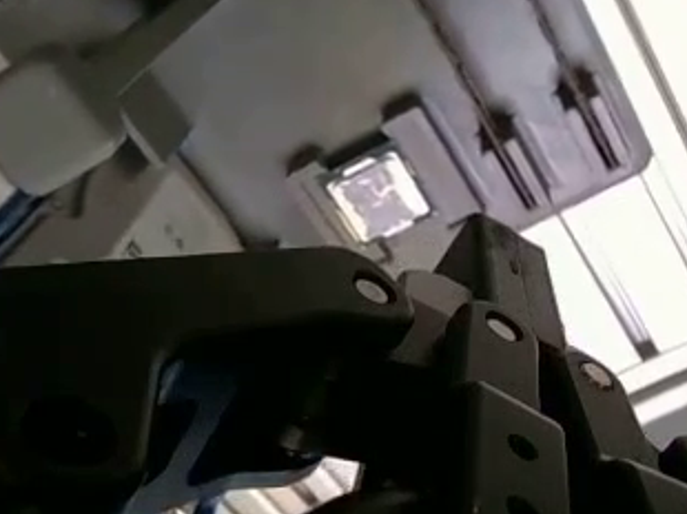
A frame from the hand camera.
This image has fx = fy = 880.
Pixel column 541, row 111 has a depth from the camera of 34 centimeters.
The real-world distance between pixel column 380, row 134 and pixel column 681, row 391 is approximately 20 centimeters.
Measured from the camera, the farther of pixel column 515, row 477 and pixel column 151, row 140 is pixel column 151, row 140.
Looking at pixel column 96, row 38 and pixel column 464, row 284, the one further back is pixel column 96, row 38.
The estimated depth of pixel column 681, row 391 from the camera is 41 centimeters.
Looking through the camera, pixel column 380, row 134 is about 36 centimeters away.
